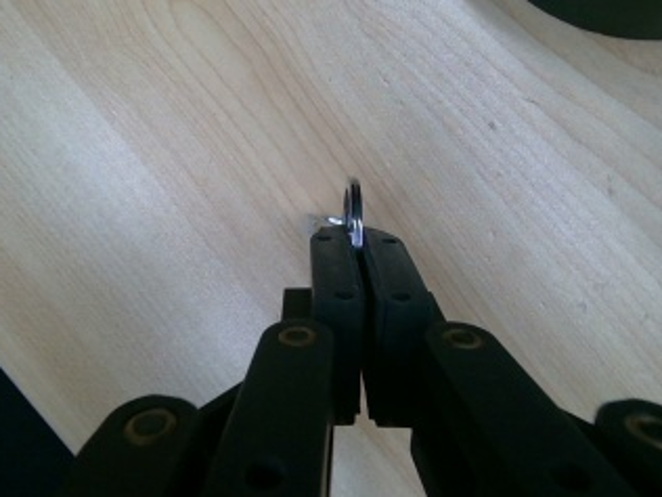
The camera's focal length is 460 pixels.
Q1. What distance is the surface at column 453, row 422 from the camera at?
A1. 2.4 inches

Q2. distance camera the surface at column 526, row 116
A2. 6.3 inches

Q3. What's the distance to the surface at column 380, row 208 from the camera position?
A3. 6.4 inches

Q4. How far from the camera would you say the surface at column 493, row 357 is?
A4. 2.7 inches

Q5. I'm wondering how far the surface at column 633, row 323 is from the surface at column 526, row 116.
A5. 3.3 inches

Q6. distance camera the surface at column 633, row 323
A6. 6.5 inches

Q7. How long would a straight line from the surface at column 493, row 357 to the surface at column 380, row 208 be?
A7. 3.9 inches

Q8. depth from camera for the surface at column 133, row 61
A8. 6.3 inches

